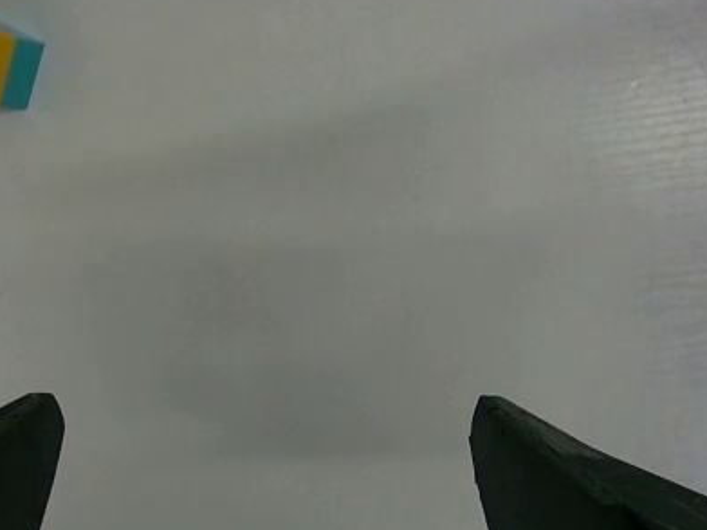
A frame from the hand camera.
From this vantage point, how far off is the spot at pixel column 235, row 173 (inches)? 11.9
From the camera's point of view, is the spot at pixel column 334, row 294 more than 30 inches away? no
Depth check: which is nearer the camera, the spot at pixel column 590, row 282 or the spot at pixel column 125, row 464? spot at pixel column 590, row 282
